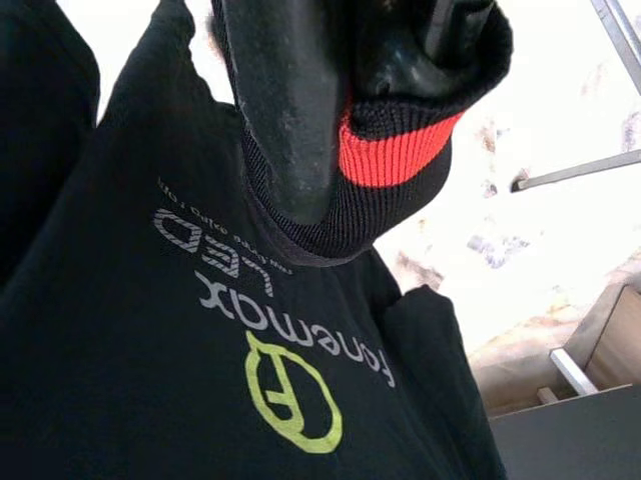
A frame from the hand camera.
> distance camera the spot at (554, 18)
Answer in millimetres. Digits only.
733
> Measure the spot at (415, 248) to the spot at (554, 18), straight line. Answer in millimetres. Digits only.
540
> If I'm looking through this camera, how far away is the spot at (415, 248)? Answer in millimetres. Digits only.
1012
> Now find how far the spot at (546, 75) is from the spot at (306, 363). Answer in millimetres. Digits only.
826
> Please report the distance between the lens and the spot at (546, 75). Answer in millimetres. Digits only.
800
